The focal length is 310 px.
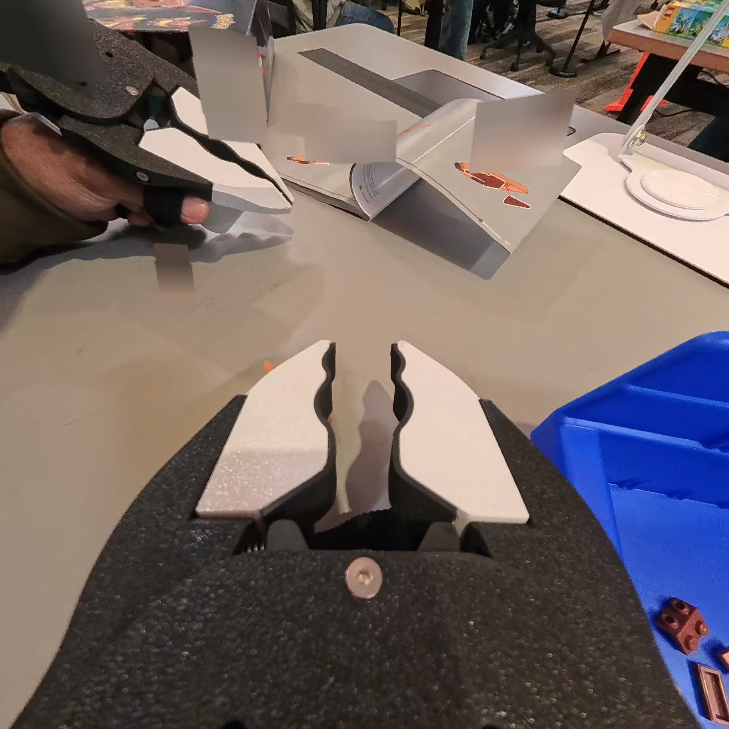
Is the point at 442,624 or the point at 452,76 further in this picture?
the point at 452,76

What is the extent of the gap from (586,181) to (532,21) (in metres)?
4.222

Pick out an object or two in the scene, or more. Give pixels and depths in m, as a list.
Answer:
- bin [650,434]: 0.120 m

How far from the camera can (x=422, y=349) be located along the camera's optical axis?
8.06 inches

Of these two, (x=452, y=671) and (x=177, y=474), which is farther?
(x=177, y=474)

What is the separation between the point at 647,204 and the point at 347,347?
30.9 centimetres

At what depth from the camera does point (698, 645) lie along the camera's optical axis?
12.1cm

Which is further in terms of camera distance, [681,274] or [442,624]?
[681,274]

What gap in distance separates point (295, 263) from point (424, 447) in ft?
0.688

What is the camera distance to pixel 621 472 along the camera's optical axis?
14.6 centimetres

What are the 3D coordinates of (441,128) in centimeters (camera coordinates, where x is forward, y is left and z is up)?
(24.2, -6.1, 18.7)

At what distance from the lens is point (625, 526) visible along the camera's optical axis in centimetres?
14.8

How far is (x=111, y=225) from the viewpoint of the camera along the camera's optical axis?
0.269 metres

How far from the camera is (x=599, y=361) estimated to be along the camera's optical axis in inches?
7.88

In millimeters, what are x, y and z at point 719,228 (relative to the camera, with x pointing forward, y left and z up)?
(266, -308, 119)

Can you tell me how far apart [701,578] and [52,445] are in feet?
1.078

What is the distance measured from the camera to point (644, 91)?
1177 millimetres

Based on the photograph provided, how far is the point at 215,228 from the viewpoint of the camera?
0.239 metres
